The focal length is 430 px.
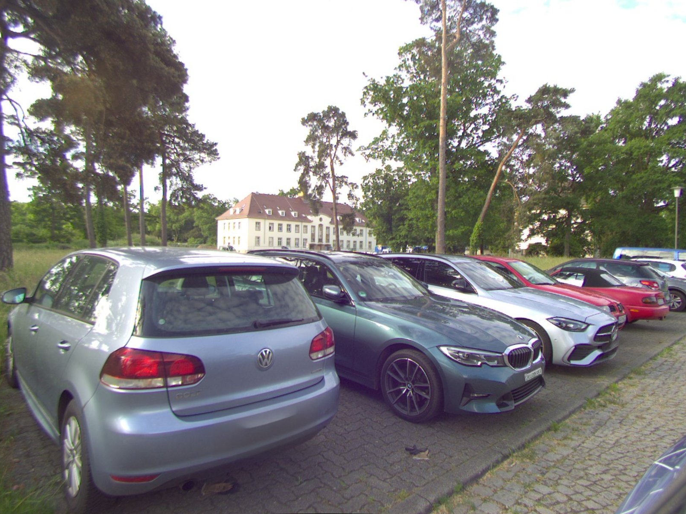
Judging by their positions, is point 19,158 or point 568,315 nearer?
point 568,315

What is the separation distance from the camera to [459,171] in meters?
51.7

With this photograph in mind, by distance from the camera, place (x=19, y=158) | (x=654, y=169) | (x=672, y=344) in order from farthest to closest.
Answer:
(x=654, y=169) → (x=19, y=158) → (x=672, y=344)

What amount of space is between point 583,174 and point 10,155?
63.0 metres

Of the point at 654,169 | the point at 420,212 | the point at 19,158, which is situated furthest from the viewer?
the point at 654,169

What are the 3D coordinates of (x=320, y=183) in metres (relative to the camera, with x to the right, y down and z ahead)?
(-3.36, -10.11, 61.02)

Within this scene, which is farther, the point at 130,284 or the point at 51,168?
the point at 51,168

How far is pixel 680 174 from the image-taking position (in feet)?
184

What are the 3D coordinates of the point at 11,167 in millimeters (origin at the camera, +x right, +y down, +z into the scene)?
(-6867, -1784, 8529)

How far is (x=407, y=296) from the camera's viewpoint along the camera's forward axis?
15.6 feet

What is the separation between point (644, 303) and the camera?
8944 millimetres

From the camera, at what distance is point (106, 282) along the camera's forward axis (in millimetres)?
2644

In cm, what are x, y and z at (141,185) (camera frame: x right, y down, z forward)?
(-1643, -558, 3392)

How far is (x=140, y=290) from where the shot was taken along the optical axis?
93.1 inches

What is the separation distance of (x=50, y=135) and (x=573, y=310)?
1116 cm

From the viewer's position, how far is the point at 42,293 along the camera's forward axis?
363cm

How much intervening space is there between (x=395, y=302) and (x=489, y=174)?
53061 millimetres

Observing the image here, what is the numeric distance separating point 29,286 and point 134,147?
5.29 m

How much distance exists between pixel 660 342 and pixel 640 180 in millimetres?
64327

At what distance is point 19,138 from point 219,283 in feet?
29.3

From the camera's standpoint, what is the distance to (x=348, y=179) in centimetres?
6147

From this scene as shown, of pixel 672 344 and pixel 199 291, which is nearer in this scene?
pixel 199 291

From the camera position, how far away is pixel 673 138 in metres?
63.0
